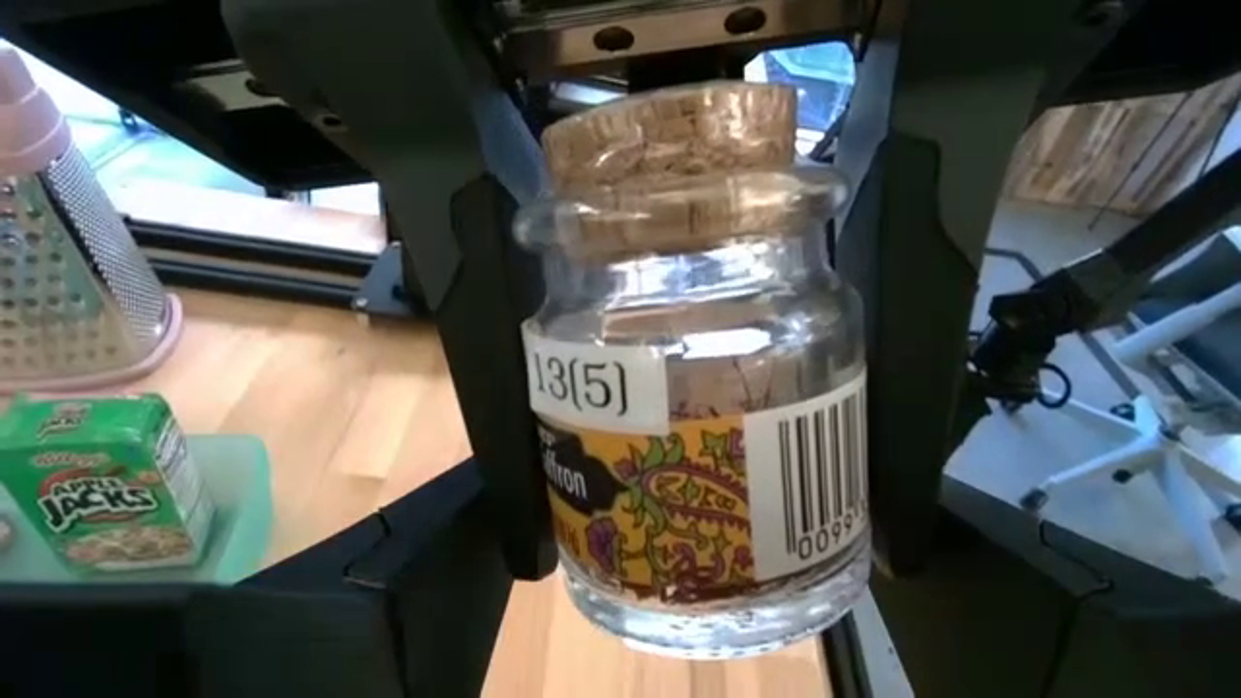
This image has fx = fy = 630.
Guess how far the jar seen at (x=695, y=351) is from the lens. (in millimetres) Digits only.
64
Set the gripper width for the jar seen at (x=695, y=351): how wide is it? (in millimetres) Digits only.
39
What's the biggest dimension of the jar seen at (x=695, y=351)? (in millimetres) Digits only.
63
